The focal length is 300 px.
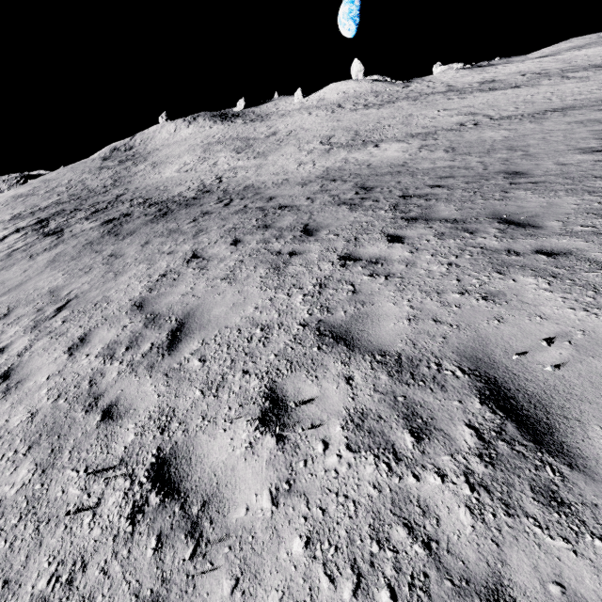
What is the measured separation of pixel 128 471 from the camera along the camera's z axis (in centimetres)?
268

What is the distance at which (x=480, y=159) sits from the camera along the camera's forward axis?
1073cm

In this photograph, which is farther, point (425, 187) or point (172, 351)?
point (425, 187)

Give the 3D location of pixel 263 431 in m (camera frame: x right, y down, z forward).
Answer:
(-0.33, 1.15, 2.66)

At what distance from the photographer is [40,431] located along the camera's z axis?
343cm

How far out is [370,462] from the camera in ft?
7.23

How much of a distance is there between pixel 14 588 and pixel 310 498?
2.17m

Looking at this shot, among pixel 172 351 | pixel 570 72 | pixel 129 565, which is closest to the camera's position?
pixel 129 565

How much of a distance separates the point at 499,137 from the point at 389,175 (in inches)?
244

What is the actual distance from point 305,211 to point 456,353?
720 cm

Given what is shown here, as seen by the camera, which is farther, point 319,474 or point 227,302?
point 227,302

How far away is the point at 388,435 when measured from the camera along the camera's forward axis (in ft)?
7.70

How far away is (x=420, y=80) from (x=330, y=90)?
49.3 ft

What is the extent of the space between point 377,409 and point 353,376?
0.45m

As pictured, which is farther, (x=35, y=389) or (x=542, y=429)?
(x=35, y=389)

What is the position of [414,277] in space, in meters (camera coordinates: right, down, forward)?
(1.61, -0.34, 4.27)

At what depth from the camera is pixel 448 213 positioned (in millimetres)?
6293

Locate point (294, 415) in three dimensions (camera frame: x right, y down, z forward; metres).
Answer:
(-0.06, 1.03, 2.72)

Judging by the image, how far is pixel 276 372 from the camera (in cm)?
327

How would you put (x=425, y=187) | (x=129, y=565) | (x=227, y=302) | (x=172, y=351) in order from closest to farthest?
(x=129, y=565) → (x=172, y=351) → (x=227, y=302) → (x=425, y=187)

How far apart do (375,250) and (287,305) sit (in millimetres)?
2061

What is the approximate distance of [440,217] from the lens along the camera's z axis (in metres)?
6.14

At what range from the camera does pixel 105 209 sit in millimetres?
20719
